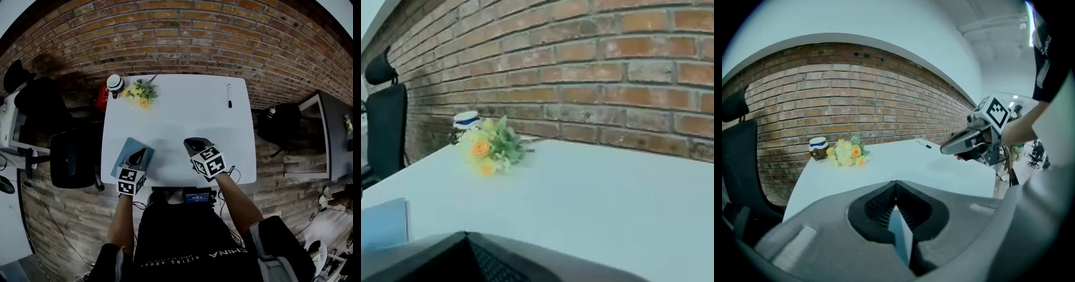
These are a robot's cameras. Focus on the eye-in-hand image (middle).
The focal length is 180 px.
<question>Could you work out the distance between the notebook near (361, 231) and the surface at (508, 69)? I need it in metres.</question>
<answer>0.629 metres</answer>
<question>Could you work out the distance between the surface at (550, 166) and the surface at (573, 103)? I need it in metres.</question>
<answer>0.251 metres</answer>
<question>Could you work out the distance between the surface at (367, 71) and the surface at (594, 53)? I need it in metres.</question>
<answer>1.114 metres</answer>
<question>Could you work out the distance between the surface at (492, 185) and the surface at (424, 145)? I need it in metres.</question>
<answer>1.166 metres</answer>
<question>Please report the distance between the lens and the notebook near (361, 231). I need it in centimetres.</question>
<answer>20.6 centimetres</answer>
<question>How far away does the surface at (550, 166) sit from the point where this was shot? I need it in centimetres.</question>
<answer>40.4 centimetres</answer>
